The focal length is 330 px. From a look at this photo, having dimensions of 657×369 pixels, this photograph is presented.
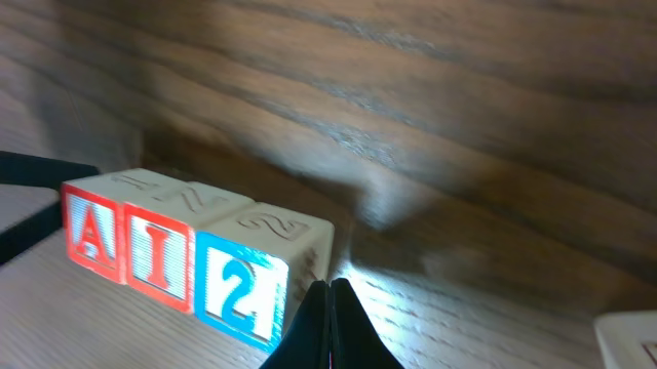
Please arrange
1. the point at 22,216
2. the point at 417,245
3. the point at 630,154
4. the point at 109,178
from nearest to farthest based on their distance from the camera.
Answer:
the point at 630,154
the point at 417,245
the point at 109,178
the point at 22,216

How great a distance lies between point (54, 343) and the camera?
0.20m

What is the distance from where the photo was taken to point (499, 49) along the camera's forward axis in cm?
8.1

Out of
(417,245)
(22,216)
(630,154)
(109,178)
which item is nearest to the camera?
(630,154)

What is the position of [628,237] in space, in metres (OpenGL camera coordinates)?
(0.071, -0.013, -0.078)

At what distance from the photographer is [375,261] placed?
105mm

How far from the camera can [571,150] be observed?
0.08 m

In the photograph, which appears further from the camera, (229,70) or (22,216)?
(22,216)

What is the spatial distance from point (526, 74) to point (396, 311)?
7.6 centimetres

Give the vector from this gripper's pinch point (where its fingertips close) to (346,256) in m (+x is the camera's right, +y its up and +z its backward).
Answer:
(0.007, 0.011, -0.014)

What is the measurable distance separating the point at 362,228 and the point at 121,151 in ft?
0.36

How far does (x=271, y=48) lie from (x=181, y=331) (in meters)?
0.13

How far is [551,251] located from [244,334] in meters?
0.08

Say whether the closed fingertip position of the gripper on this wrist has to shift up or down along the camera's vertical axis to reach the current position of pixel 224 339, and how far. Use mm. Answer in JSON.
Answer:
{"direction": "down", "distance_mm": 32}

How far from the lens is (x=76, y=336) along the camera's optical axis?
18.9 cm

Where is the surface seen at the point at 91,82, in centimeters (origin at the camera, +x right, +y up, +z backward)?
(-10.0, 4.3, -14.1)

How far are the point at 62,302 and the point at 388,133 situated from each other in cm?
20.9

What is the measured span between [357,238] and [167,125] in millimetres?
85

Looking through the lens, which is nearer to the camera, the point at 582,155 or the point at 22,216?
the point at 582,155

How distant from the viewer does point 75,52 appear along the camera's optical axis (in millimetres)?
141

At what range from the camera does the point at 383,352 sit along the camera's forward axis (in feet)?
0.20

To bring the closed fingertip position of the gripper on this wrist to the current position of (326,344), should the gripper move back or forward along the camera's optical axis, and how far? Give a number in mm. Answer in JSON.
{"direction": "back", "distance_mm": 27}

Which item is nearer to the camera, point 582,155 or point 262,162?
point 582,155

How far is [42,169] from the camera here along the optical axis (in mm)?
123

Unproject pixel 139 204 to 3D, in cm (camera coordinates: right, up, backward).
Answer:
(-5.7, -0.7, -10.2)

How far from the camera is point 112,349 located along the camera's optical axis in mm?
176

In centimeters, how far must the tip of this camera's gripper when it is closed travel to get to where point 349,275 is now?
1.7
